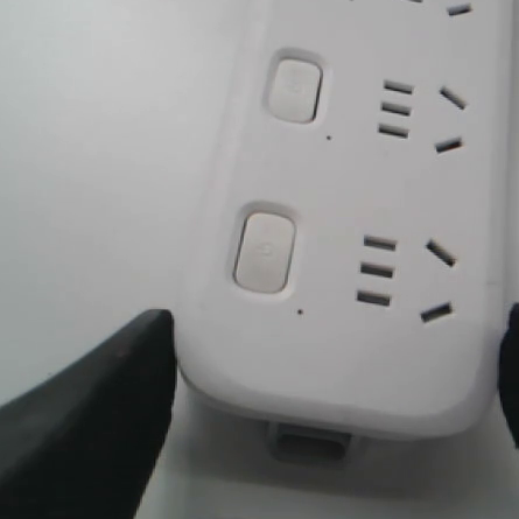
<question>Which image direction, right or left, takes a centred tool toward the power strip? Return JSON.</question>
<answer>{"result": "right"}</answer>
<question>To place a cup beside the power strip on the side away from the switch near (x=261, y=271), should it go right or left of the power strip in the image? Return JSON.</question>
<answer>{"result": "right"}</answer>
